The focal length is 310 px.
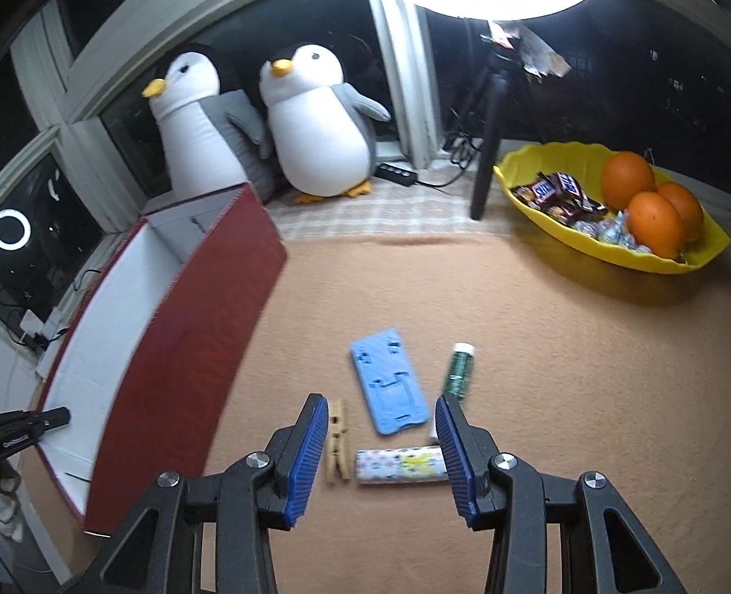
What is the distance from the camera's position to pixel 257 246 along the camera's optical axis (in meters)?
0.279

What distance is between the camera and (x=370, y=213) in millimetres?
358

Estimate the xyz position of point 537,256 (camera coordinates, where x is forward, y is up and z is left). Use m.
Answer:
(0.259, 0.041, -0.162)

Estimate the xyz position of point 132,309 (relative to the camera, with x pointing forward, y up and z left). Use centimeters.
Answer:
(30.6, -0.8, 29.2)

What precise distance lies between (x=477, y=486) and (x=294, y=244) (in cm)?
32.5

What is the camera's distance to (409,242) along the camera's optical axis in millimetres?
306

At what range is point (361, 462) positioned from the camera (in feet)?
0.579

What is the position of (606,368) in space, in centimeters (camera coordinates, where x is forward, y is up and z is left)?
(17.8, -5.0, -18.4)

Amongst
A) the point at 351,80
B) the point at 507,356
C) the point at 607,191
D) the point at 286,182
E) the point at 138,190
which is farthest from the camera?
the point at 138,190

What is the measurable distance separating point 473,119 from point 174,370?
0.378 meters

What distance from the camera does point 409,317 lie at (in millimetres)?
252

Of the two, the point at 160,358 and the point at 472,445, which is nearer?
the point at 472,445

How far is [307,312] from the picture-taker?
0.921ft

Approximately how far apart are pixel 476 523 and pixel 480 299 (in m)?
0.208

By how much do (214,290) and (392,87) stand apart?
0.321m

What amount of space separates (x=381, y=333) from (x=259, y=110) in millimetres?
348

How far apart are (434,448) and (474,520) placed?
0.123 m

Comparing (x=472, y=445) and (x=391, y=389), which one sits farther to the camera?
(x=391, y=389)

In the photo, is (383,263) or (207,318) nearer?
(207,318)

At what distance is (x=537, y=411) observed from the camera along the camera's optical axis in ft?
0.580

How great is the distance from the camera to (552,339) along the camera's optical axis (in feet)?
0.678

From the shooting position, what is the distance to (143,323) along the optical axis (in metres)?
0.324

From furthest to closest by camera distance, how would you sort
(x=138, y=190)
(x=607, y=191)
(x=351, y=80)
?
1. (x=138, y=190)
2. (x=351, y=80)
3. (x=607, y=191)
